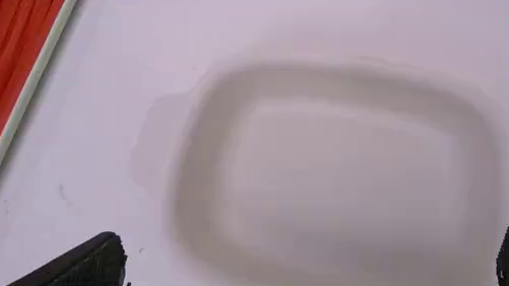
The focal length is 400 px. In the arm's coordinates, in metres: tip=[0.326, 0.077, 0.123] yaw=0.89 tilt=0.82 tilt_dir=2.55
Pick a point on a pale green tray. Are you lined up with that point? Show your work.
Pale green tray: pixel (6, 137)
Where the gripper would land, going straight down: (341, 256)
Error right in the image ≈ -0.238 m
Error up in the image ≈ 0.083 m
Image right, in the arm's axes = (cos(yaw), sin(yaw)) = (cos(0.89), sin(0.89)) = (0.629, 0.777)
Image up, in the arm's axes = (-sin(yaw), cos(yaw)) = (-0.777, 0.629)
Move = error right · image right + error up · image up = -0.238 · (0.629, 0.777) + 0.083 · (-0.777, 0.629) = (-0.214, -0.133) m
New position = tip + move = (0.326, 0.077) + (-0.214, -0.133) = (0.112, -0.056) m
Distance to move = √((-0.214)² + (-0.133)²) = 0.252 m
Lined up (within 0.02 m)? 0.252 ≥ 0.02, so no
